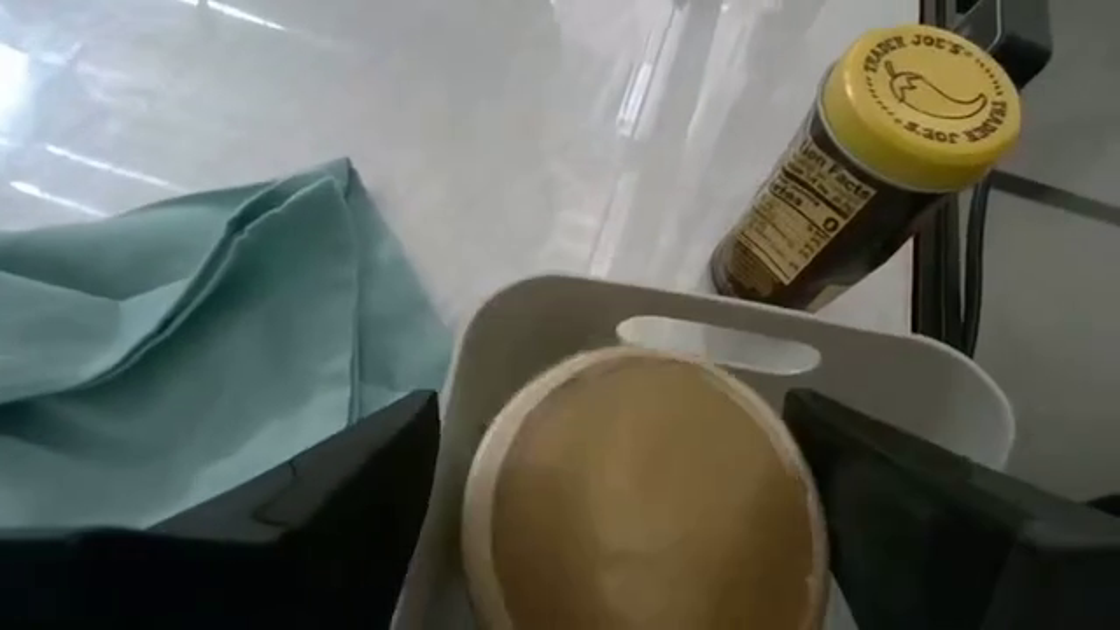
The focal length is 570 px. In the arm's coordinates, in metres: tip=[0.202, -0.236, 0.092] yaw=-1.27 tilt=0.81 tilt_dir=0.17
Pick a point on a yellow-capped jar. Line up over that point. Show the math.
Yellow-capped jar: at (875, 167)
Spot straight below the gripper: (616, 419)
Error right in the image ≈ 0.073 m
Error up in the image ≈ 0.070 m
Image right, in the arm's axes = (cos(yaw), sin(yaw)) = (cos(-1.27), sin(-1.27)) = (0.296, -0.955)
Image up, in the arm's axes = (-sin(yaw), cos(yaw)) = (0.955, 0.296)
Move = error right × image right + error up × image up = 0.073 × (0.296, -0.955) + 0.070 × (0.955, 0.296) = (0.088, -0.049) m
Target = tip + move = (0.202, -0.236) + (0.088, -0.049) = (0.290, -0.285) m
Length of the move = √(0.088² + (-0.049)²) = 0.101 m
Already lined up (within 0.02 m)? 0.101 ≥ 0.02, so no
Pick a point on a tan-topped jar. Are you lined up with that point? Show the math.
Tan-topped jar: at (639, 499)
Spot straight below the gripper: (616, 419)
Error right in the image ≈ 0.000 m
Error up in the image ≈ -0.017 m
Image right, in the arm's axes = (cos(yaw), sin(yaw)) = (cos(-1.27), sin(-1.27)) = (0.296, -0.955)
Image up, in the arm's axes = (-sin(yaw), cos(yaw)) = (0.955, 0.296)
Move = error right × image right + error up × image up = 0.000 × (0.296, -0.955) + (-0.017) × (0.955, 0.296) = (-0.016, -0.005) m
Target = tip + move = (0.202, -0.236) + (-0.016, -0.005) = (0.186, -0.241) m
Length of the move = √((-0.016)² + (-0.005)²) = 0.017 m
Lined up (within 0.02 m)? 0.017 < 0.02, so yes
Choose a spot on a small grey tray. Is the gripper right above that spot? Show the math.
Small grey tray: at (524, 315)
Spot straight below the gripper: (616, 419)
Error right in the image ≈ -0.017 m
Error up in the image ≈ 0.037 m
Image right, in the arm's axes = (cos(yaw), sin(yaw)) = (cos(-1.27), sin(-1.27)) = (0.296, -0.955)
Image up, in the arm's axes = (-sin(yaw), cos(yaw)) = (0.955, 0.296)
Move = error right × image right + error up × image up = -0.017 × (0.296, -0.955) + 0.037 × (0.955, 0.296) = (0.030, 0.027) m
Target = tip + move = (0.202, -0.236) + (0.030, 0.027) = (0.232, -0.209) m
Length of the move = √(0.030² + 0.027²) = 0.040 m
Lined up (within 0.02 m)? 0.040 ≥ 0.02, so no
